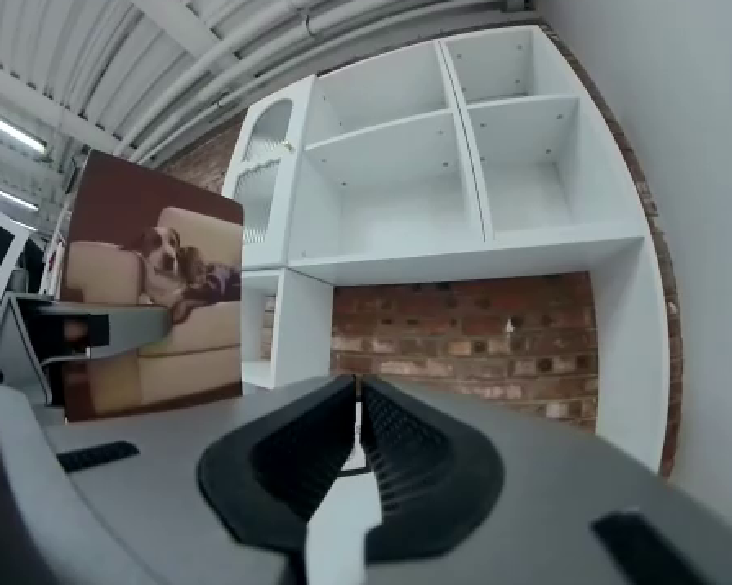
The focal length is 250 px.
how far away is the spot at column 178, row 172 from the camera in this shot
154.7 centimetres.

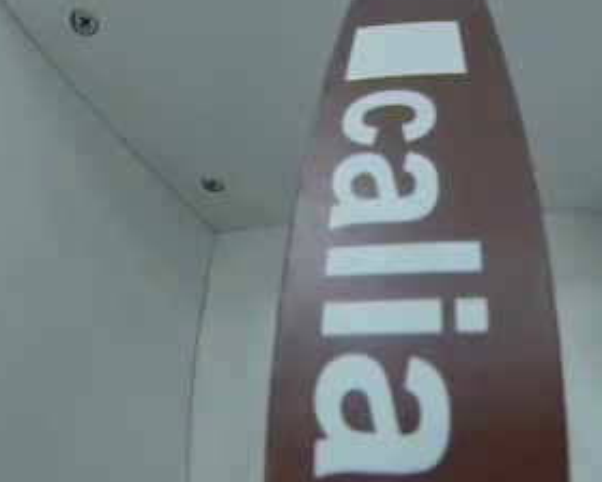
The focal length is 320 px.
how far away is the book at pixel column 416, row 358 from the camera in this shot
3.5 centimetres.

